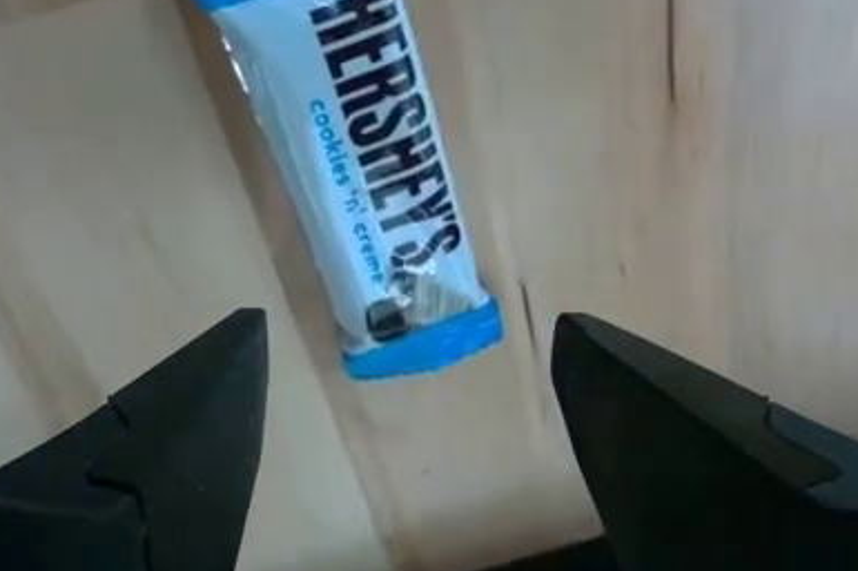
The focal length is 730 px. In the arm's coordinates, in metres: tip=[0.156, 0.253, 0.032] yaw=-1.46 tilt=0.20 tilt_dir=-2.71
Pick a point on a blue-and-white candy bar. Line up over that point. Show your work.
Blue-and-white candy bar: at (348, 143)
Where the gripper would land: (413, 247)
Error right in the picture: about -0.012 m
Error up in the picture: about 0.021 m
Picture right, in the arm's axes = (cos(yaw), sin(yaw)) = (cos(-1.46), sin(-1.46)) = (0.111, -0.994)
Picture up, in the arm's axes = (-sin(yaw), cos(yaw)) = (0.994, 0.111)
Move = error right * picture right + error up * picture up = -0.012 * (0.111, -0.994) + 0.021 * (0.994, 0.111) = (0.020, 0.014) m
New position = tip + move = (0.156, 0.253) + (0.020, 0.014) = (0.176, 0.267) m
Distance to move = sqrt(0.020^2 + 0.014^2) = 0.024 m
Lined up to begin with (within 0.02 m)? 0.024 >= 0.02, so no
